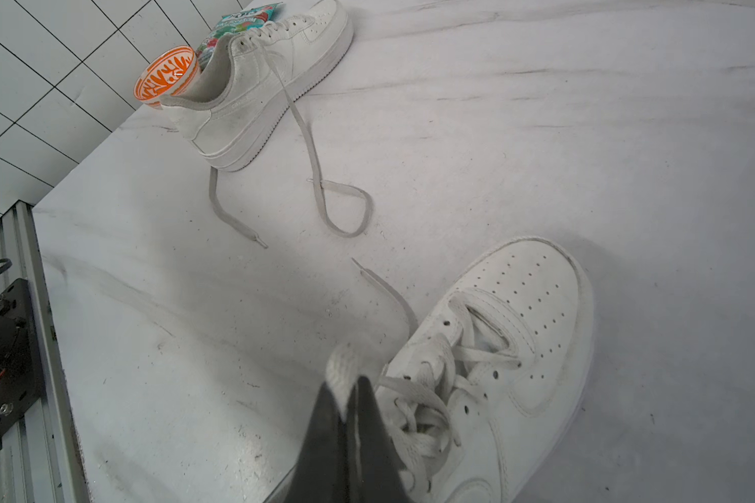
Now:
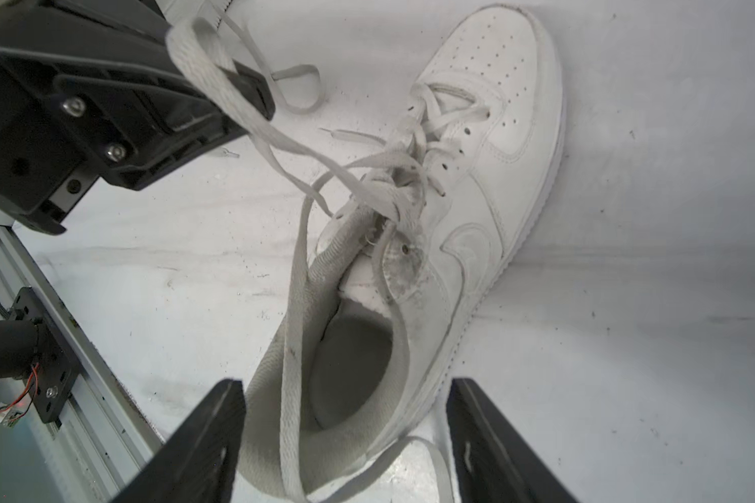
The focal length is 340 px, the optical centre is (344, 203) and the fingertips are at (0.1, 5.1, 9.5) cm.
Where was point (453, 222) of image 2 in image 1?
[461, 475]
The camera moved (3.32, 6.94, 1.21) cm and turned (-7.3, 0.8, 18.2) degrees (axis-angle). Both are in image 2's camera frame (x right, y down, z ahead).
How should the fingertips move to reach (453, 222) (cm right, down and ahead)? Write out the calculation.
Match in image 1: (461, 475)
Lens distortion: small, but non-square pixels can throw off triangulation
Depth ≈ 16.6 cm
Right of the camera = (x - centre x) * depth / focal length = (453 - 344) * 16.6 / 340 = 5.3 cm
Down from the camera = (y - centre y) * depth / focal length = (222 - 203) * 16.6 / 340 = 0.9 cm
Offset = (right, down, depth) - fingertips = (5.3, 0.9, 16.6) - (0.1, 5.1, 9.5) = (5.2, -4.2, 7.1) cm
Between the fingers? no
